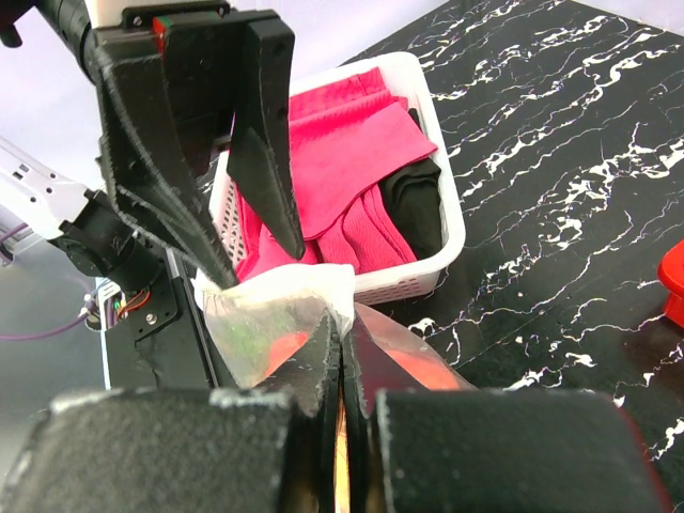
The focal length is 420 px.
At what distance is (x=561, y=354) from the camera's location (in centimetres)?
37.4

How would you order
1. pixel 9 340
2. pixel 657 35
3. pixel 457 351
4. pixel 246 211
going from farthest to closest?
pixel 9 340 → pixel 657 35 → pixel 246 211 → pixel 457 351

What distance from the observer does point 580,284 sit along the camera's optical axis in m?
0.404

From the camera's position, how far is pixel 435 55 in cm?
69.7

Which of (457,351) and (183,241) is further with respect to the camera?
(457,351)

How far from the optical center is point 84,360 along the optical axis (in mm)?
550

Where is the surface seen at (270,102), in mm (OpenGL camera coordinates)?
(-38, 80, -210)

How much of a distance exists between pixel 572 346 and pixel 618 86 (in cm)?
37.2

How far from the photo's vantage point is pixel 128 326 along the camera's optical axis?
0.555m

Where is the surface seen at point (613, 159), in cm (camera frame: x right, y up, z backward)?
(30.6, 11.6, -47.3)

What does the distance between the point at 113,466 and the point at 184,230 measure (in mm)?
184

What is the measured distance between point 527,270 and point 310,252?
225 millimetres

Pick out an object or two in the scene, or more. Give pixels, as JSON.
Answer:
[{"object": "bag", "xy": [257, 331]}]

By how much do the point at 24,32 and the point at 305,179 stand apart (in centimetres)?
48.9

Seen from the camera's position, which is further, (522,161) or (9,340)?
(9,340)

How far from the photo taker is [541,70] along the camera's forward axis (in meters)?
0.596

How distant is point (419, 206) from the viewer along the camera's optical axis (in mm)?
394

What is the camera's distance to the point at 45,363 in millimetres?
568
